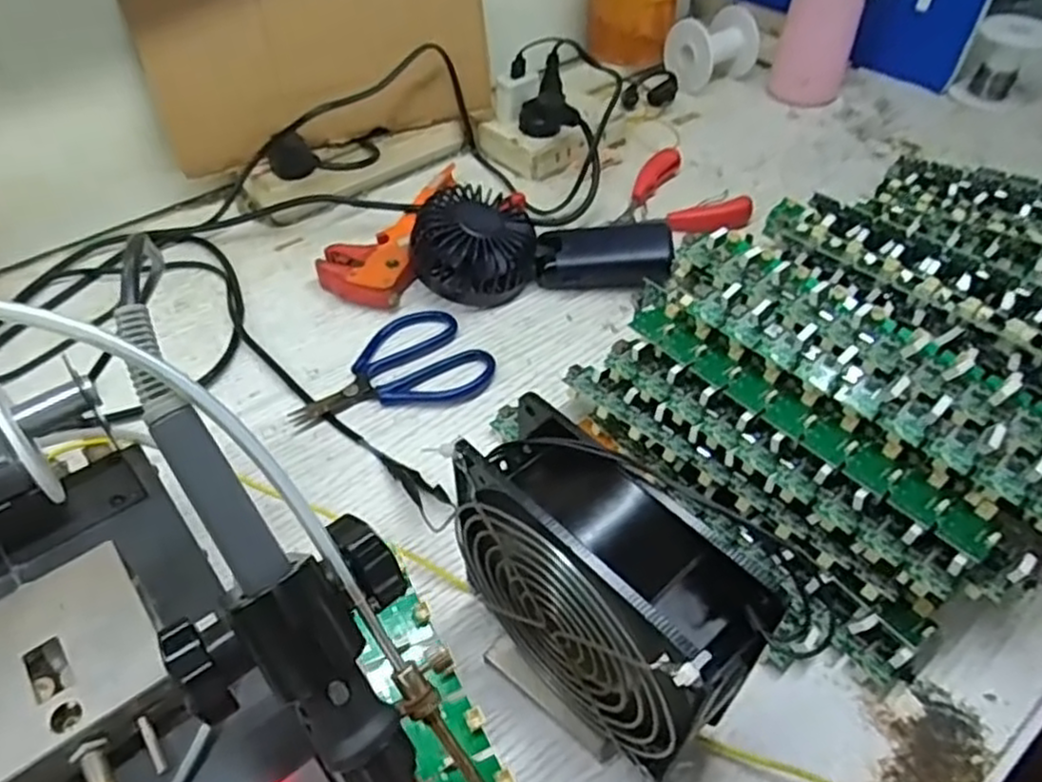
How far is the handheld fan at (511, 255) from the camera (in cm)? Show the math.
Opposite edges: (412, 231), (666, 278)
Physical span ≈ 18.4 cm
Apparent span = √((666 - 412)² + (278 - 231)²) = 258 px
Focal length ≈ 730 px
Depth = focal length × physical span / apparent span = 730 × 18.4 / 258 = 52.1 cm
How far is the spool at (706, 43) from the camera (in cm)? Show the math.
Opposite edges: (664, 64), (759, 31)
Physical span ≈ 10.0 cm
Apparent span = √((759 - 664)² + (64 - 31)²) = 101 px
Depth = focal length × physical span / apparent span = 730 × 10.0 / 101 = 72.3 cm
